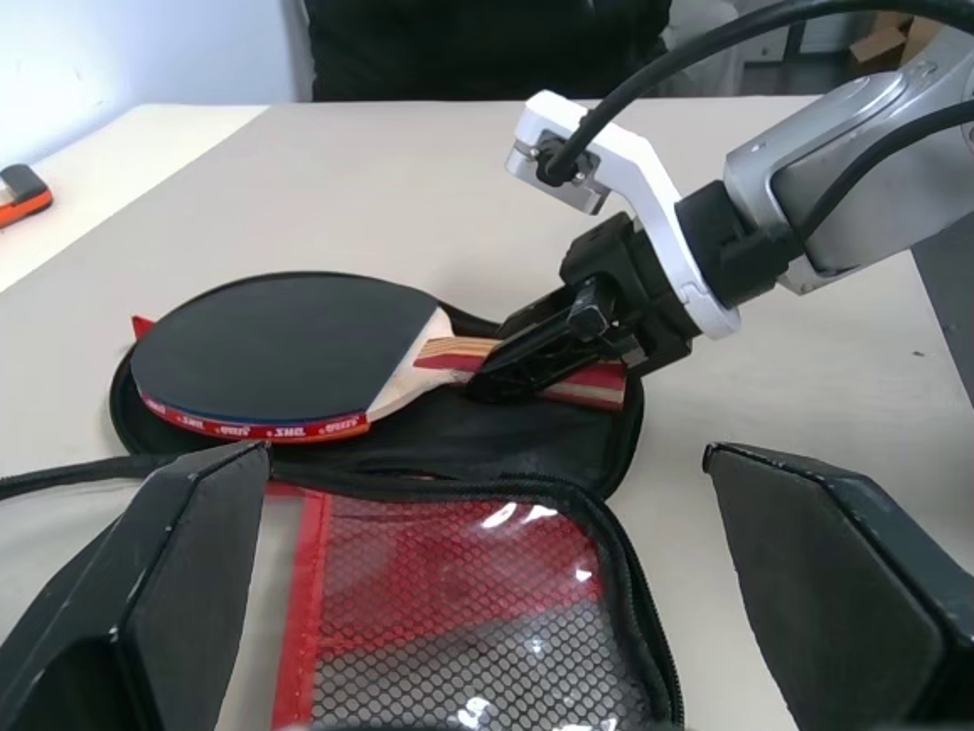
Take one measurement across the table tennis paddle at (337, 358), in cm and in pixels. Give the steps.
Real size ~ 18.3 cm
Edges: (132, 358), (482, 358)
Size in pixels = 482 - 132 = 350 px
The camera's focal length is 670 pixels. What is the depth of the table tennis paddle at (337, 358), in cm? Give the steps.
Depth = focal length * real size / size in pixels = 670 * 18.3 / 350 = 35.0 cm
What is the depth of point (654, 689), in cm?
19.8
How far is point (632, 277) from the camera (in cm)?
26.3
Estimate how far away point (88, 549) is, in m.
0.066
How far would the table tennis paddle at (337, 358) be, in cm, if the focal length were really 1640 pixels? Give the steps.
Depth = focal length * real size / size in pixels = 1640 * 18.3 / 350 = 85.7 cm
